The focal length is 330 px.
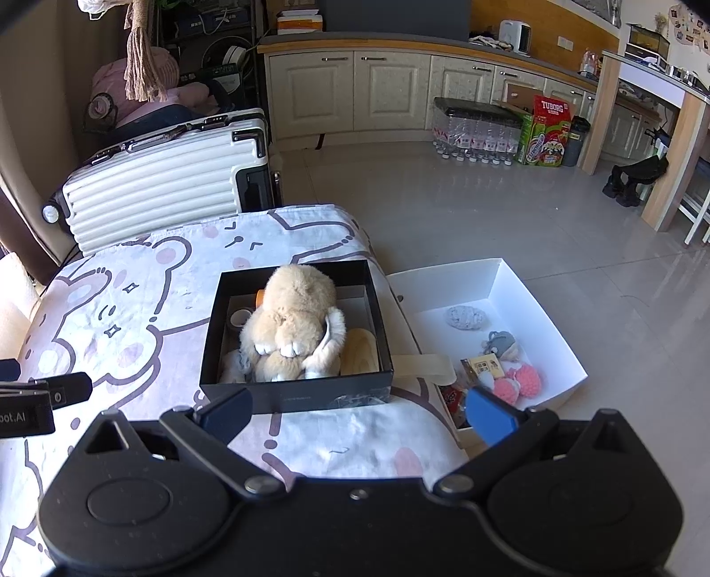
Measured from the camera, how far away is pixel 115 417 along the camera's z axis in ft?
0.224

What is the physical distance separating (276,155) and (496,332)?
0.578 metres

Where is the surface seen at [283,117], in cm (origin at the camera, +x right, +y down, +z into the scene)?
(-33.0, -80.7, 120.9)

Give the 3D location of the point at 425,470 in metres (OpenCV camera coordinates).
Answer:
(0.066, 0.168, 0.309)

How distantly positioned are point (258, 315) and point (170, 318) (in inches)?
7.19

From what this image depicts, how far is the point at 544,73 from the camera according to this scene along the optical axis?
3.937 ft

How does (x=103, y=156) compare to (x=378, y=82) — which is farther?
(x=378, y=82)

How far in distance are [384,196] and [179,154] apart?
68.6cm

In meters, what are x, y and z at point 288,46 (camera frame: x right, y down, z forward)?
(-0.286, -1.017, 0.965)

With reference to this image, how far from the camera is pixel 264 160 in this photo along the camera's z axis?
568 millimetres

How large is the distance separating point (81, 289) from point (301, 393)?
543 mm

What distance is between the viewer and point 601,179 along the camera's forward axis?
4.488 ft

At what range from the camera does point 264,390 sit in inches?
12.09

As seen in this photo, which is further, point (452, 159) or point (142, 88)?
point (452, 159)

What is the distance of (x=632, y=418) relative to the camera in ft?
1.624

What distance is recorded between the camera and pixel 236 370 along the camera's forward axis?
13.73 inches

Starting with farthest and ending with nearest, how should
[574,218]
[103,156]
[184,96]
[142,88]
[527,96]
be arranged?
[527,96], [574,218], [184,96], [103,156], [142,88]

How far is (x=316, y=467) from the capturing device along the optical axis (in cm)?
30.8

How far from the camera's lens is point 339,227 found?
0.597 meters

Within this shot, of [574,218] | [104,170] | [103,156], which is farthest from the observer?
[574,218]

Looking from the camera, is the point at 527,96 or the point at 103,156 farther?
the point at 527,96

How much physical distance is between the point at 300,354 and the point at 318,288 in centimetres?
7.6

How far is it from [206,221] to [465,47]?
4.435 ft
